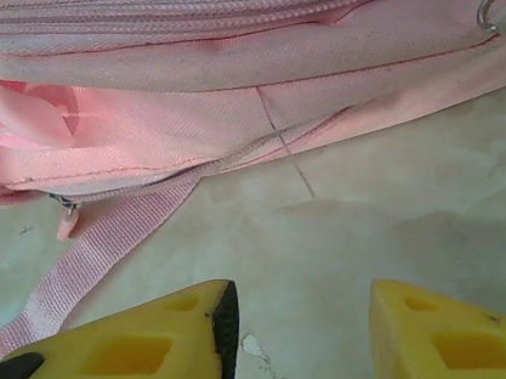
Question: i need to know: does the pink strap at (123, 226) go farther from the camera or closer to the camera when it's moved to the bag at (198, 39)?
Answer: closer

Question: Would the gripper be moving toward the pink strap at (123, 226) if it shifted to the right?
Answer: no

Question: Based on the image, should the gripper go left or right to retreat from the bag at (198, 39)?
Answer: right

Question: In the displayed image, does the pink strap at (123, 226) lie down or up relative to the bag at (198, 39)?
Answer: down

